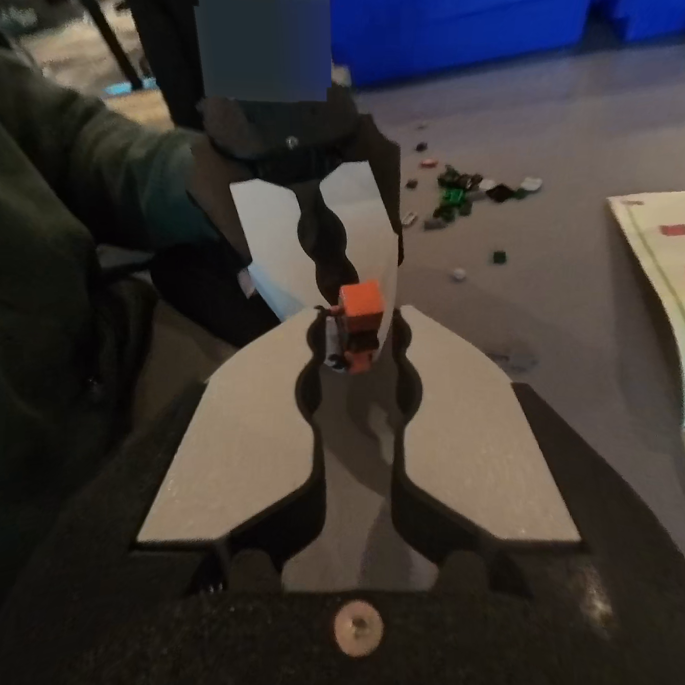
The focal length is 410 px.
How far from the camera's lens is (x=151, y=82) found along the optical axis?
10.311ft

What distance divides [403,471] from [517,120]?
427 mm

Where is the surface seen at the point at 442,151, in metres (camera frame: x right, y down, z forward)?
(0.097, -0.183, 0.386)

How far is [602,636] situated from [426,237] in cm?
29.4

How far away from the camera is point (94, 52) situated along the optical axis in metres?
3.920

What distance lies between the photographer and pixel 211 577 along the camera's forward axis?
0.209ft

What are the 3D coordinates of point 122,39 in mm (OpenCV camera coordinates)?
(-1771, -2480, 3410)

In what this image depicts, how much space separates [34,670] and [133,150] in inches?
13.53

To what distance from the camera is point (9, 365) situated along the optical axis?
231 mm

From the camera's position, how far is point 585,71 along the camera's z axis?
1.363ft

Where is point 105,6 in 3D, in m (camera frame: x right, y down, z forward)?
(-1.860, -2.676, 3.327)

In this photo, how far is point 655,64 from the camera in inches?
15.47

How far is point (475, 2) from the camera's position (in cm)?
42.9

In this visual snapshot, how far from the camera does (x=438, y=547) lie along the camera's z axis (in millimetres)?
71

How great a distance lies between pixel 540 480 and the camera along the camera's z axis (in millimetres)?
71

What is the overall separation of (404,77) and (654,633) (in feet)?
1.912
